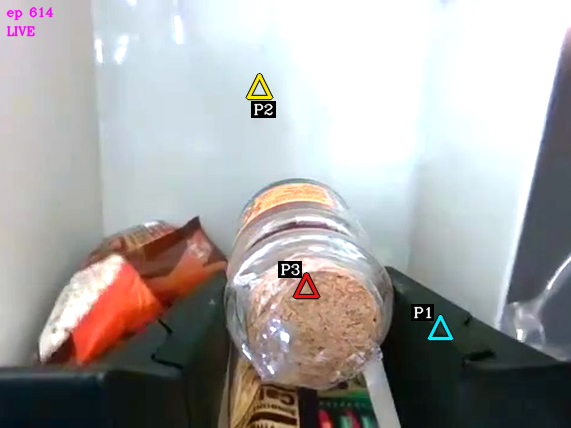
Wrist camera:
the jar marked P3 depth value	0.075 m
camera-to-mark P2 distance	0.138 m
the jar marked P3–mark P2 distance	0.088 m
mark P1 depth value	0.072 m
